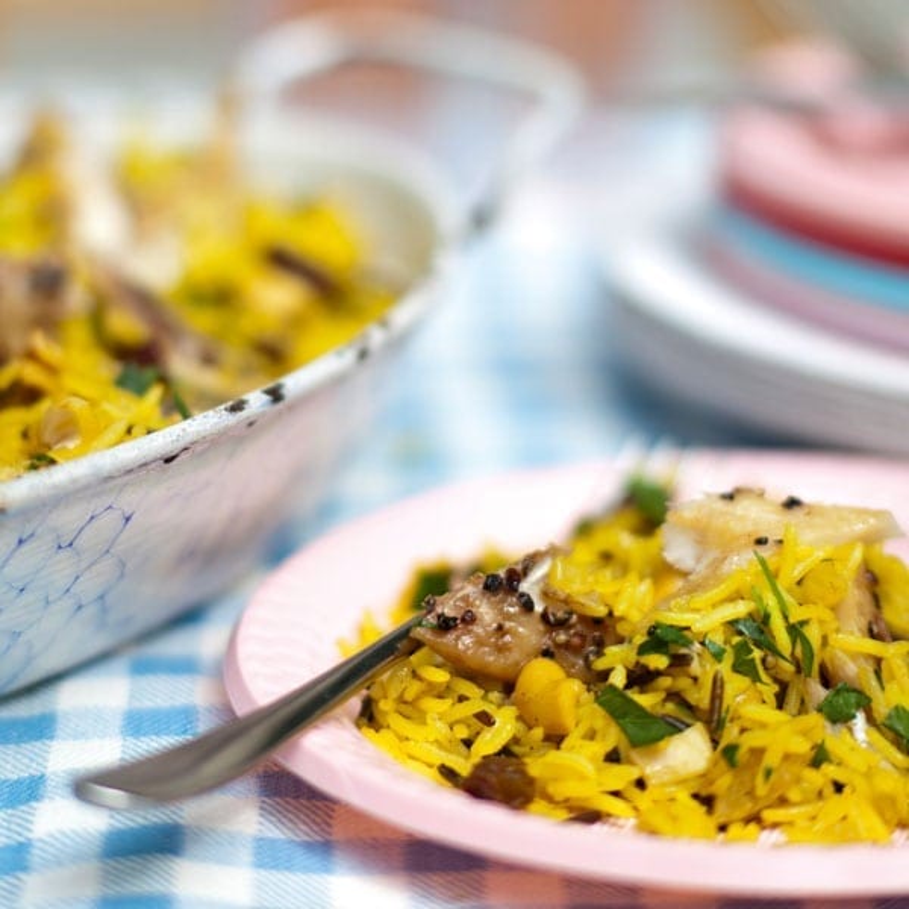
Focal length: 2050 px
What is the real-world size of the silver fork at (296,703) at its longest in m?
~0.157 m.
